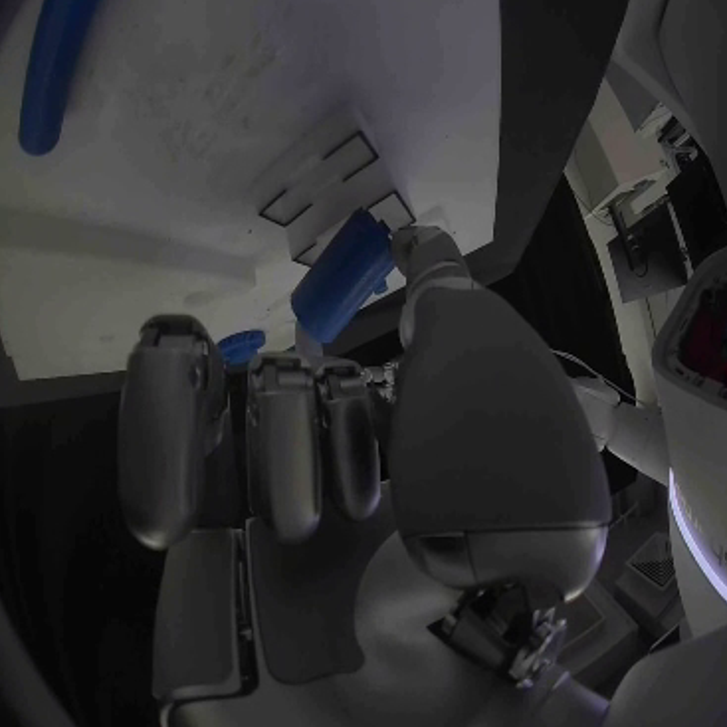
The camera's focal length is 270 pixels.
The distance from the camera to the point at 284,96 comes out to 2.8 in.
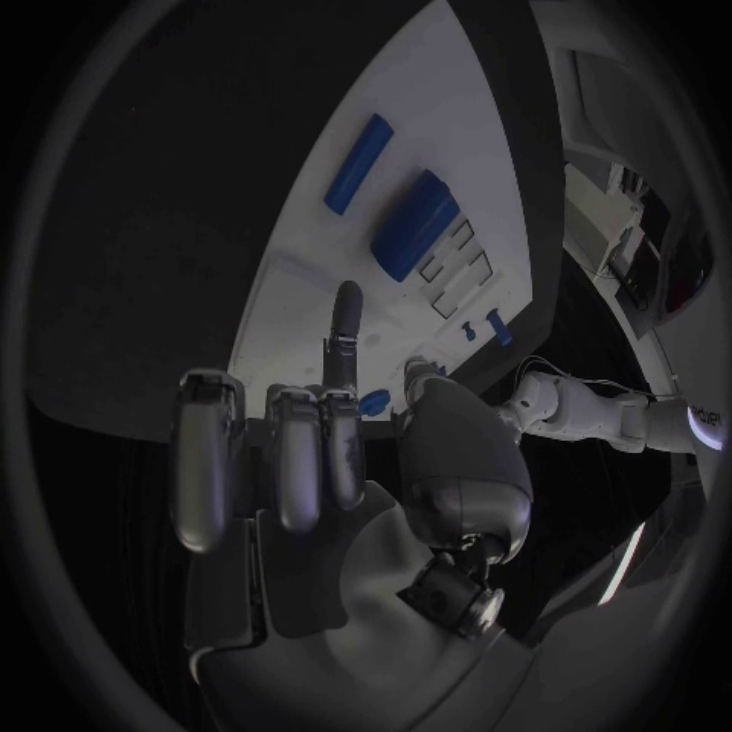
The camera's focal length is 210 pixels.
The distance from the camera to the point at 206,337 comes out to 6.2 in.
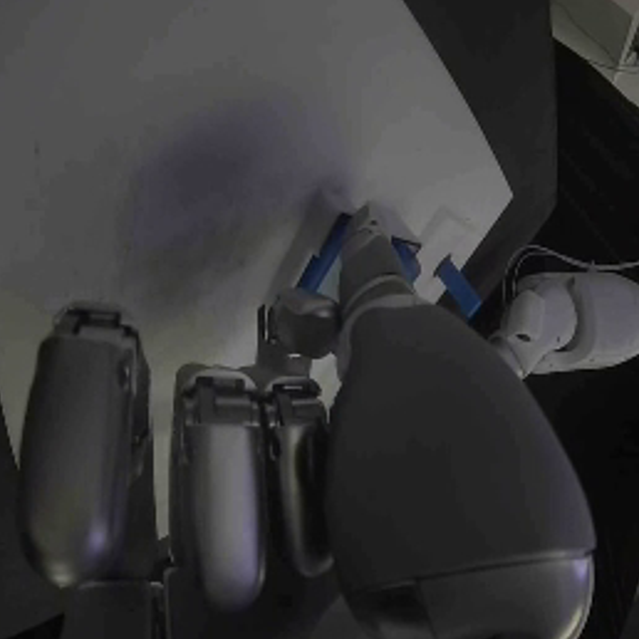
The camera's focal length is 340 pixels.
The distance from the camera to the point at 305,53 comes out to 3.6 in.
